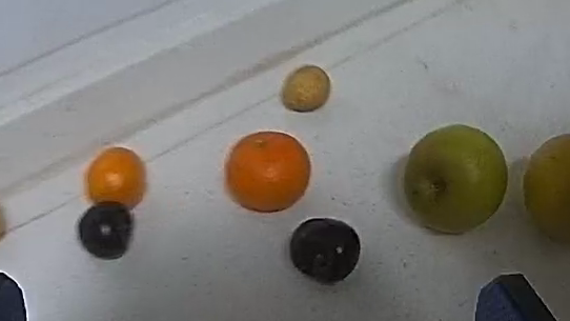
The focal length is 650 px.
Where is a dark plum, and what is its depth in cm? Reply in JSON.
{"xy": [323, 248], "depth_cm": 26.7}
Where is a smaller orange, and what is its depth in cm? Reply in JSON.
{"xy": [118, 178], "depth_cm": 31.3}
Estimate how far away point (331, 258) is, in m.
0.265
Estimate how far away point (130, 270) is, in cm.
29.4
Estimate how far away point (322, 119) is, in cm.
37.2
